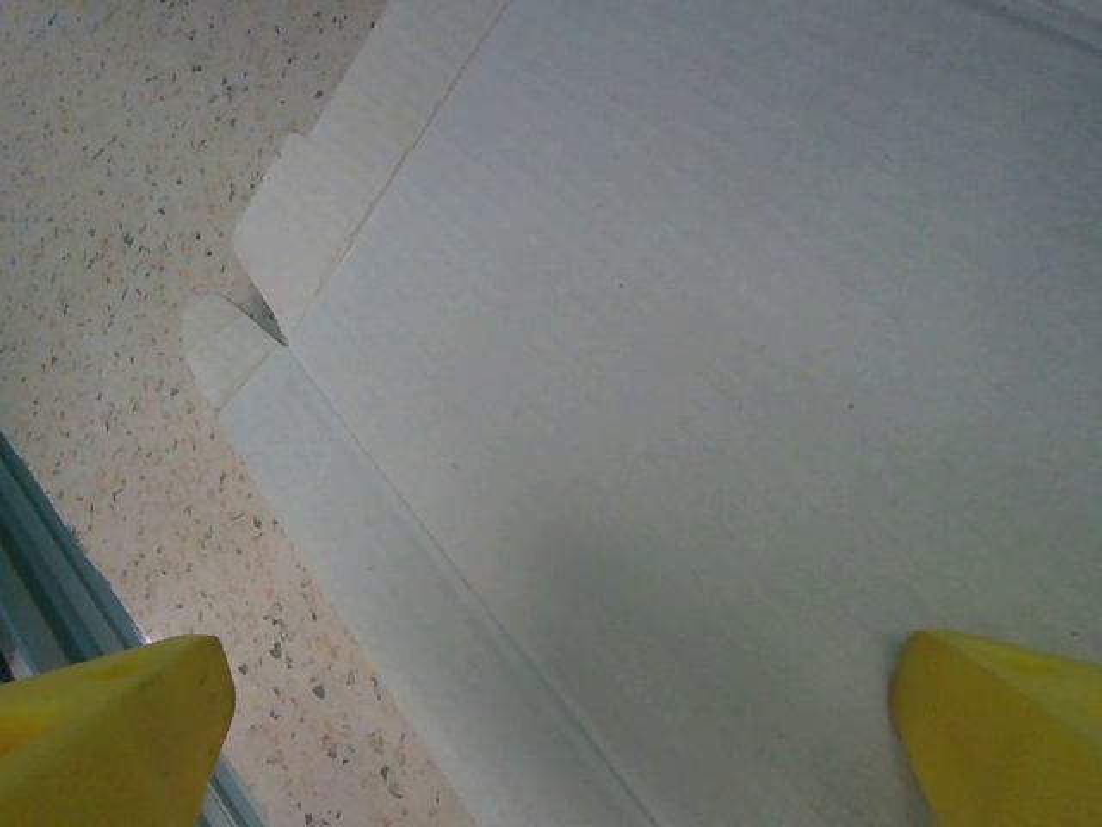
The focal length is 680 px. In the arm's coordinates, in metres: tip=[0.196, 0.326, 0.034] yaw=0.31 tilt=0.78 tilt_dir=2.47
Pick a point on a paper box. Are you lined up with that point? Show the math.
Paper box: pixel (689, 345)
Going straight down, the gripper lands at: (635, 643)
Gap right in the picture ≈ 0.012 m
Gap up in the picture ≈ 0.051 m
Picture right, in the arm's axes = (cos(yaw), sin(yaw)) = (cos(0.31), sin(0.31)) = (0.952, 0.305)
Picture up, in the arm's axes = (-sin(yaw), cos(yaw)) = (-0.305, 0.952)
Move = gap right × picture right + gap up × picture up = 0.012 × (0.952, 0.305) + 0.051 × (-0.305, 0.952) = (-0.004, 0.052) m
New position = tip + move = (0.196, 0.326) + (-0.004, 0.052) = (0.192, 0.378) m
Distance to move = √((-0.004)² + 0.052²) = 0.052 m
Lined up (within 0.02 m)? 0.052 ≥ 0.02, so no
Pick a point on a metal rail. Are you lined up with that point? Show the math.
Metal rail: pixel (35, 586)
Going straight down, the gripper lands at: (635, 643)
Gap right in the picture ≈ -0.225 m
Gap up in the picture ≈ 0.002 m
Picture right, in the arm's axes = (cos(yaw), sin(yaw)) = (cos(0.31), sin(0.31)) = (0.952, 0.305)
Picture up, in the arm's axes = (-sin(yaw), cos(yaw)) = (-0.305, 0.952)
Move = gap right × picture right + gap up × picture up = -0.225 × (0.952, 0.305) + 0.002 × (-0.305, 0.952) = (-0.215, -0.067) m
New position = tip + move = (0.196, 0.326) + (-0.215, -0.067) = (-0.019, 0.259) m
Distance to move = √((-0.215)² + (-0.067)²) = 0.225 m
Lined up (within 0.02 m)? 0.225 ≥ 0.02, so no
